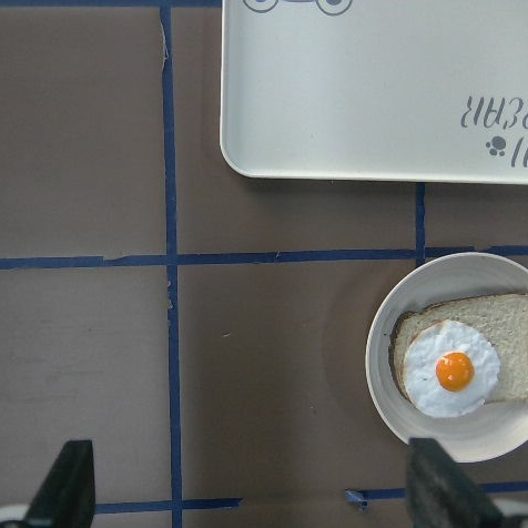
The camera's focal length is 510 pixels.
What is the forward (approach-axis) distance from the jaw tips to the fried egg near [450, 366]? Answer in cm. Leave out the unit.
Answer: 30.6
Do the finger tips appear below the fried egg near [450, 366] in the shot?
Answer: yes
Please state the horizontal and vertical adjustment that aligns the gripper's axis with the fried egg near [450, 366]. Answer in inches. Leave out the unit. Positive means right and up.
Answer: 8.2, -2.6
